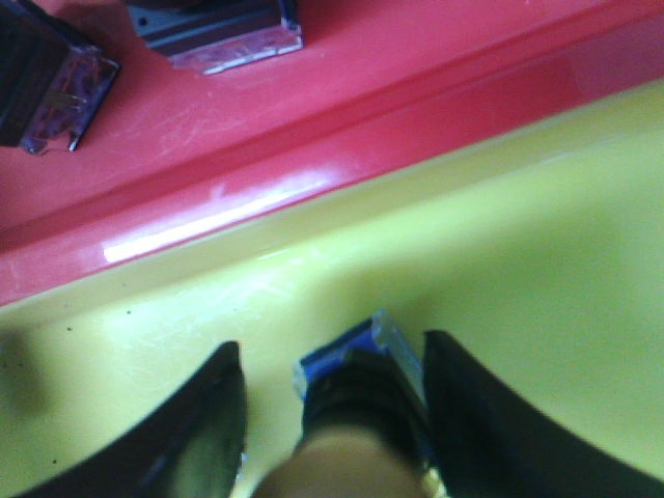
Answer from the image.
- Let me know the depth of the yellow tray at (x=517, y=243).
(1) 0.026 m
(2) 0.046 m
(3) 0.152 m
(4) 0.084 m
- 3
- Let me know the depth of the red tray at (x=188, y=155).
(1) 0.250 m
(2) 0.594 m
(3) 0.162 m
(4) 0.385 m
- 3
- Which way is the yellow tray at (x=517, y=243) from the gripper, left or right?
(1) right
(2) left
- 1
- What lateral offset separates the red tray at (x=188, y=155) from the gripper's fingertips?
(1) right 0.048 m
(2) left 0.048 m
- 2
